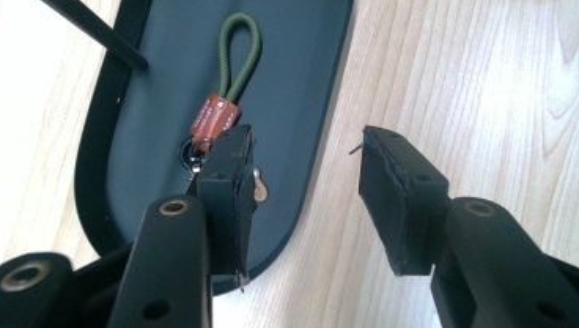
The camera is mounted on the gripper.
| camera-to-point at (353, 172) distance (centimetres) | 25 |
| distant one of the point at (205, 59), the point at (389, 166) | point at (205, 59) |
| est. distance the point at (458, 60) to the point at (120, 112) (centimetres) | 26 |
| the point at (458, 60) z distance from camera (centimetres) | 25 |
| distance camera to the point at (165, 166) (centimetres) | 25 |
| distance camera to the point at (175, 188) (centimetres) | 25 |
| depth reading for the point at (120, 112) (centimetres) | 25 |
